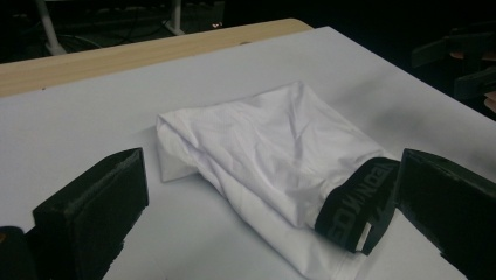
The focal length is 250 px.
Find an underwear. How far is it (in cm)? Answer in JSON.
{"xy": [275, 152], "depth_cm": 28.5}
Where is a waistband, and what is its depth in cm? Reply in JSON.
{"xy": [357, 204], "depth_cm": 21.2}
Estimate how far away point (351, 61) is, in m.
0.512
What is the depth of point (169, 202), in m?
0.218
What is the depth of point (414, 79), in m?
0.519
